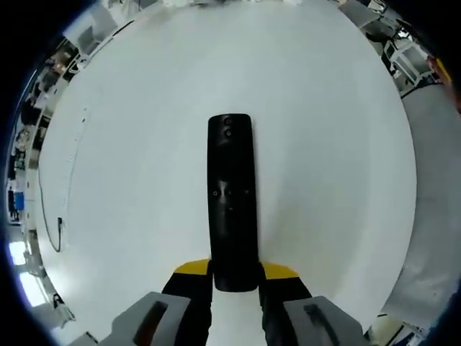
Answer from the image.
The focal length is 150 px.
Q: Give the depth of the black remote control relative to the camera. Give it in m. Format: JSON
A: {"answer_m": 0.107}
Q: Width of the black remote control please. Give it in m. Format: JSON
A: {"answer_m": 0.036}
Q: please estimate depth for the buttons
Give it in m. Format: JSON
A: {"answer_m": 0.110}
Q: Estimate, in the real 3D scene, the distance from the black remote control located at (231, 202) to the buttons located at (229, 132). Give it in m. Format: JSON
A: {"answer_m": 0.052}
